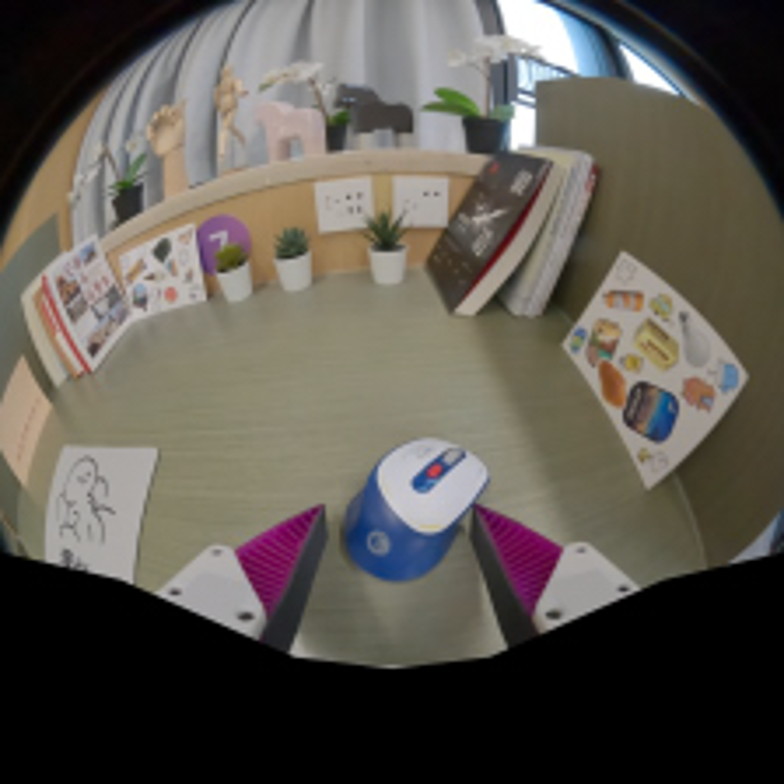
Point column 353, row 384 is zero millimetres above the table.
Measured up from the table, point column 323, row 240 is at sixty-two millimetres.
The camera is two hundred five millimetres above the table.
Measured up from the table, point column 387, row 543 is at forty-three millimetres.
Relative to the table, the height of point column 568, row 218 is one hundred forty-eight millimetres.
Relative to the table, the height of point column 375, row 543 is thirty-nine millimetres.
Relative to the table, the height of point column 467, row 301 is twenty-two millimetres.
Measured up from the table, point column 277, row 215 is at one hundred eighteen millimetres.
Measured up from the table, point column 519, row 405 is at zero millimetres.
